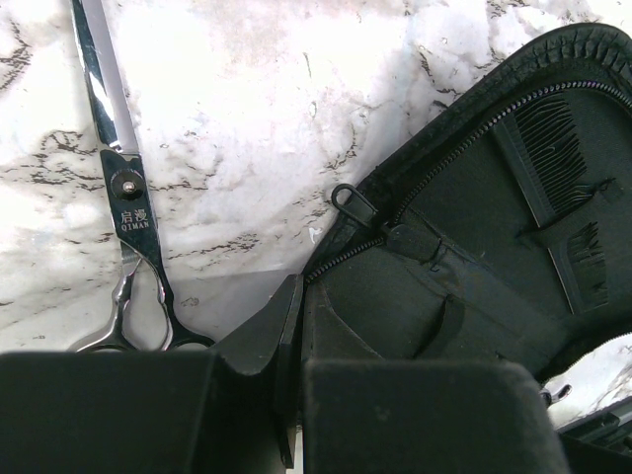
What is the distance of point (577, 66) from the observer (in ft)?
0.444

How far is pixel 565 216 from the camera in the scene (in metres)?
0.185

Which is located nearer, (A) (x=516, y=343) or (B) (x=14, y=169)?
(B) (x=14, y=169)

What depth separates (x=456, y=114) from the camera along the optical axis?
13.8 cm

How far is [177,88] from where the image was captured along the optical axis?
0.114 metres

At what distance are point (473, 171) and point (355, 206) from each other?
5.2 cm

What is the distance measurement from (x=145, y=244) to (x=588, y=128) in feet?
0.568

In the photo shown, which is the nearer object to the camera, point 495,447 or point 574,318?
point 495,447

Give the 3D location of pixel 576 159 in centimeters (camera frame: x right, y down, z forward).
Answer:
(11.1, -3.5, 16.5)

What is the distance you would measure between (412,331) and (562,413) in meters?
0.219

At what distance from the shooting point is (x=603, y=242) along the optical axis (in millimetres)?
199

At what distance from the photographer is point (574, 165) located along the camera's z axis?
16.7 cm

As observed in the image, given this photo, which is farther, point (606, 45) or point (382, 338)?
point (382, 338)

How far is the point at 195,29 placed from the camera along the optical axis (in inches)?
4.41

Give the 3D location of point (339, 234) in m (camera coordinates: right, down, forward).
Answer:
(0.008, -0.003, 0.154)

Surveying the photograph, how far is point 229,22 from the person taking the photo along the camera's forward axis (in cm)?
11.6

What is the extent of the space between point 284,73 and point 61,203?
0.079 metres

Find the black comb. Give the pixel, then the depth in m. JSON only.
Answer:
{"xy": [548, 128], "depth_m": 0.153}
